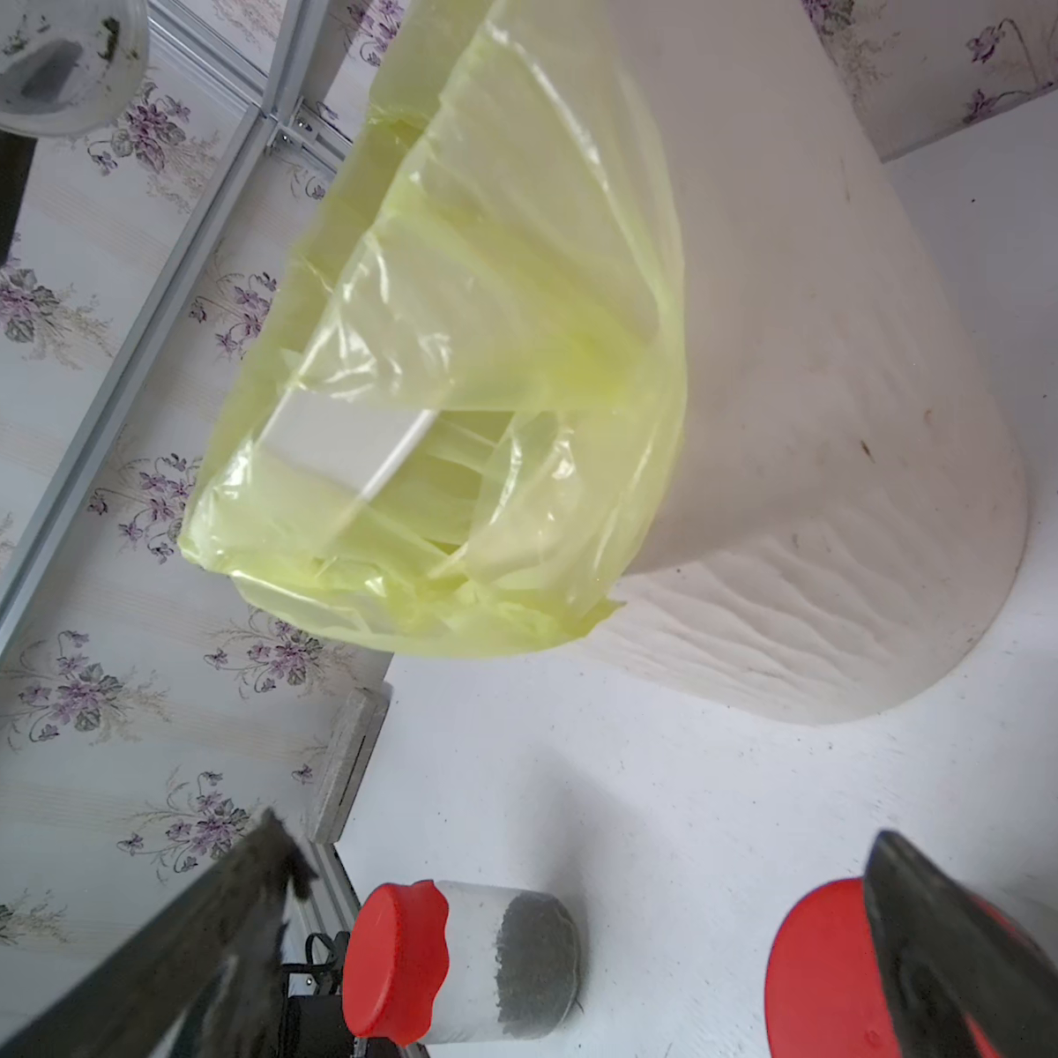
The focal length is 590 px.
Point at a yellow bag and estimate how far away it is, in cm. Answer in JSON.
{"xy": [478, 295], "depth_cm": 10.8}
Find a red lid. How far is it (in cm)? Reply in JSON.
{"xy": [396, 953], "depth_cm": 30.8}
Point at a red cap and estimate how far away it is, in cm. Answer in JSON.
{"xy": [824, 1001], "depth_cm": 15.5}
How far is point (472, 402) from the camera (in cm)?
11.8
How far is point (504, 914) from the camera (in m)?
0.356
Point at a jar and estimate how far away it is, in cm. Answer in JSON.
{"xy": [460, 957], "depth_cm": 32.3}
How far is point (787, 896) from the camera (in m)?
0.299
